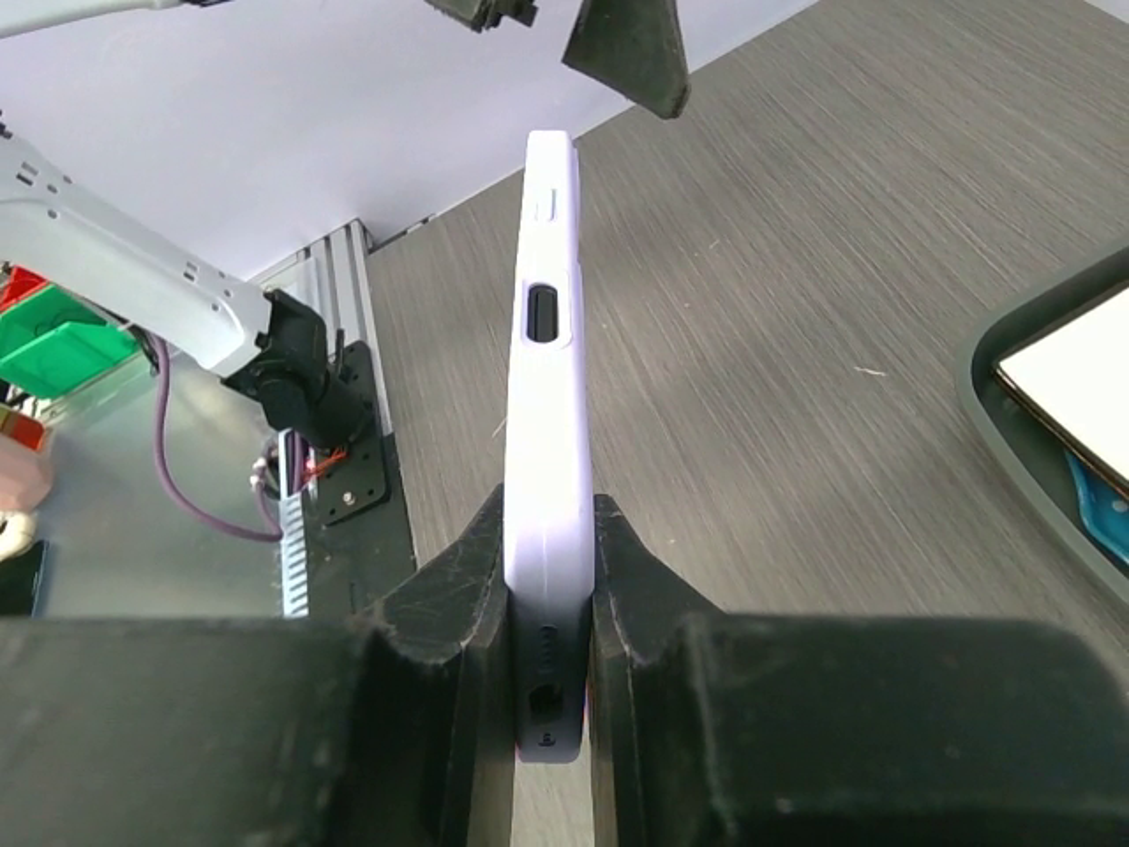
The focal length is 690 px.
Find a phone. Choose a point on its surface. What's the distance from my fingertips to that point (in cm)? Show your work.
Where the fingertips would meet: at (554, 506), depth ≈ 14.9 cm
Phone: at (547, 512), depth ≈ 9.0 cm
Forward = object depth − fingertip depth = 9.0 − 14.9 = -5.9 cm
Right of the fingertips ≈ 0.0 cm
Down from the fingertips ≈ -0.6 cm
Straight-line distance = √(forward² + right² + down²) = √((-5.9)² + 0.0² + (-0.6)²) = 5.9 cm
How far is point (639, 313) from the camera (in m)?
0.597
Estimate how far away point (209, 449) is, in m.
0.730
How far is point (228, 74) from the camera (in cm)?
68.4
